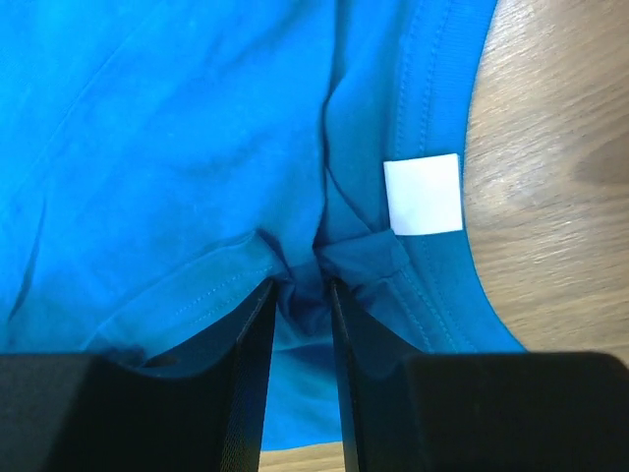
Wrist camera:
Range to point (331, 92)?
121 mm
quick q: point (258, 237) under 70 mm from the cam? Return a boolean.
false
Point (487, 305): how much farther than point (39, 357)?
99 mm
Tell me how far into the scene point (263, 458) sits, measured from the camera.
196 mm
